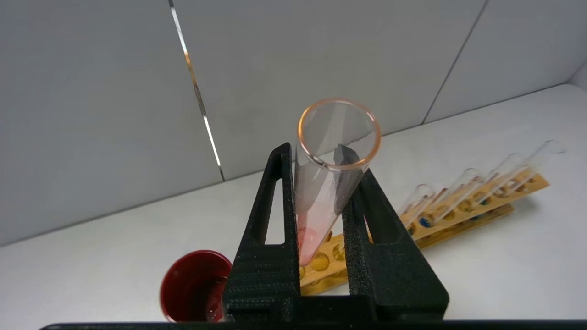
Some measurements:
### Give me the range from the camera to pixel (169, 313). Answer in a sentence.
From the viewpoint of this photo, pixel (169, 313) is 307 mm away.

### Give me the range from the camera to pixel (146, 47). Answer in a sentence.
From the viewpoint of this photo, pixel (146, 47) is 285 mm away.

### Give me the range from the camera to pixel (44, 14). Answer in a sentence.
From the viewpoint of this photo, pixel (44, 14) is 238 mm away.

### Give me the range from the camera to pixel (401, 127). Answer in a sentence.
From the viewpoint of this photo, pixel (401, 127) is 566 mm away.

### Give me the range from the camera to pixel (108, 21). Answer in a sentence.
From the viewpoint of this photo, pixel (108, 21) is 258 mm away.

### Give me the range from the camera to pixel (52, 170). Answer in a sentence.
From the viewpoint of this photo, pixel (52, 170) is 362 mm away.

